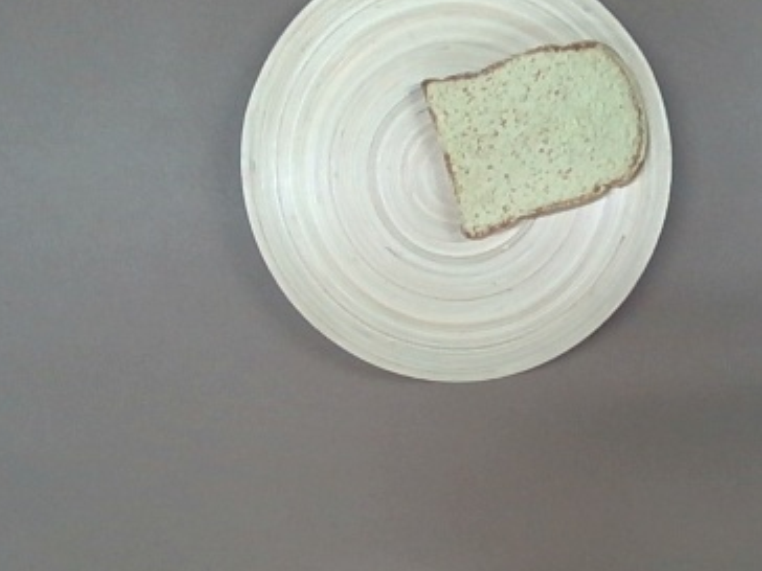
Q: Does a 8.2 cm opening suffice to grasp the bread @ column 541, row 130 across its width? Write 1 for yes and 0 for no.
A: 0
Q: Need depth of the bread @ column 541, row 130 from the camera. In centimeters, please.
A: The bread @ column 541, row 130 sits about 57.0 cm away.
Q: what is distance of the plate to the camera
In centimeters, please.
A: That's 59.7 cm.
